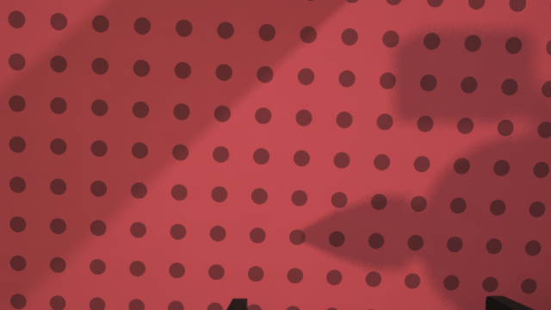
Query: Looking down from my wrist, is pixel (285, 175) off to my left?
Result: yes
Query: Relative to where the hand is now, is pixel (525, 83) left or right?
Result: right
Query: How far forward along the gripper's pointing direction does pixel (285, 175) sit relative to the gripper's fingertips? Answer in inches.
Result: 2.9
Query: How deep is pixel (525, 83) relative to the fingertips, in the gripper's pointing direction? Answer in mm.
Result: 72
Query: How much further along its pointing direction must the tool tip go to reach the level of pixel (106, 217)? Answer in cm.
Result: 7.4
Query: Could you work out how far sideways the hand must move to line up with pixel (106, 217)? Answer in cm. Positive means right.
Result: -11.9
